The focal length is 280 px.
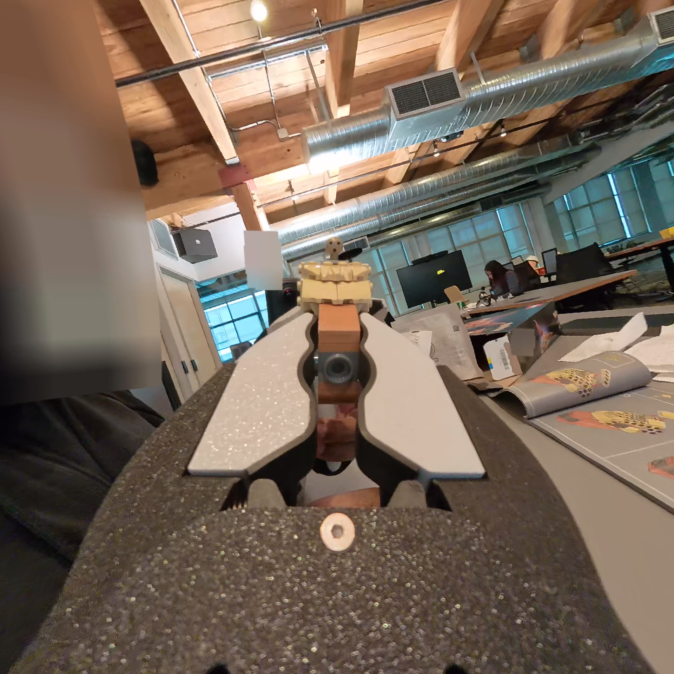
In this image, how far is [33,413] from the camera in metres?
0.18

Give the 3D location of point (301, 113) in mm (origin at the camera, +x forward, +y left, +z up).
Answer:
(3178, 401, 2512)

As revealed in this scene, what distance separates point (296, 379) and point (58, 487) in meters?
0.17

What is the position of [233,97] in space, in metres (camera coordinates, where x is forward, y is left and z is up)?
(2.762, 1.010, 2.337)

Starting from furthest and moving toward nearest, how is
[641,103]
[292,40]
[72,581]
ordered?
1. [641,103]
2. [292,40]
3. [72,581]

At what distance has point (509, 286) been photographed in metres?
3.51

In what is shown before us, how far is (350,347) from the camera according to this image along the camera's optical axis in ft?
0.37

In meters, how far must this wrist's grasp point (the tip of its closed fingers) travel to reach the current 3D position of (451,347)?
0.43

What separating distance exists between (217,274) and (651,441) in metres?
4.87

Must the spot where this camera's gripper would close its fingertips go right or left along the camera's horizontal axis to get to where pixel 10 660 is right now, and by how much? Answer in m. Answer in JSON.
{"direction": "left", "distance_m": 0.117}

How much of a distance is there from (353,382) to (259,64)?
338.4cm

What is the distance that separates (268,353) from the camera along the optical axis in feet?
0.32

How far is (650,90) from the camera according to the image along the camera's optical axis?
4440mm

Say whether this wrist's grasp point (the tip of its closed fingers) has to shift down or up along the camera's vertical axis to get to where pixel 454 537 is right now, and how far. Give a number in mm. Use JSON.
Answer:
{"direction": "down", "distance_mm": 44}

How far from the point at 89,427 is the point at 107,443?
1.9 centimetres

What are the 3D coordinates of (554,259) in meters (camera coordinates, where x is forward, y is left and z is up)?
(3.489, -2.688, 0.951)

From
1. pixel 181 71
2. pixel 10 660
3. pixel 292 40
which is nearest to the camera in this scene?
pixel 10 660

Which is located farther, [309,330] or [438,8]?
[438,8]

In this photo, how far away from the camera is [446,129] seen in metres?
2.91

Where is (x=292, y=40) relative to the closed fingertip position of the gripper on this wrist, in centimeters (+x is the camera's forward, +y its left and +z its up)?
(170.4, 29.2, 192.8)

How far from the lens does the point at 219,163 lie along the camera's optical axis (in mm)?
3143

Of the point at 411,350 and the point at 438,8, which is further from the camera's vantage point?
the point at 438,8

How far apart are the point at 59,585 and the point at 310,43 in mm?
3534

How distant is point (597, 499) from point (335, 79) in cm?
347.3

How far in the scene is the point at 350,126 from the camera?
260.6 cm

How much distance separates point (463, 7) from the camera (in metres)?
2.48

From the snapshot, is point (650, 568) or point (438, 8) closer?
point (650, 568)
